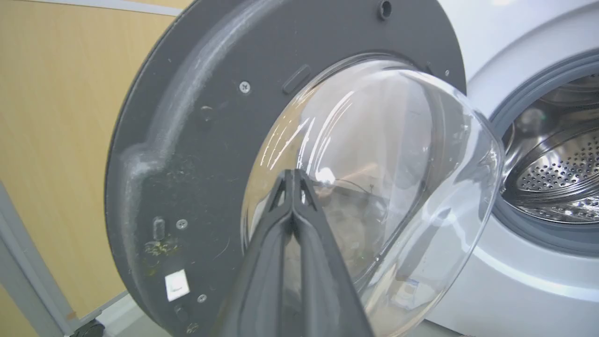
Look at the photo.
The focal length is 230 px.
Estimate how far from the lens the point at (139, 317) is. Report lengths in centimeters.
62.7 centimeters
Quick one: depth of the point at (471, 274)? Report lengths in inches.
17.8 inches
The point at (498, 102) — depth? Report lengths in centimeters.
36.1 centimeters
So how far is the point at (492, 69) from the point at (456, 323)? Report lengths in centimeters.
55.4 centimeters
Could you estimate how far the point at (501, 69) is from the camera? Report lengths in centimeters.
34.3 centimeters
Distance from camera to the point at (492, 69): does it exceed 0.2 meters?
yes
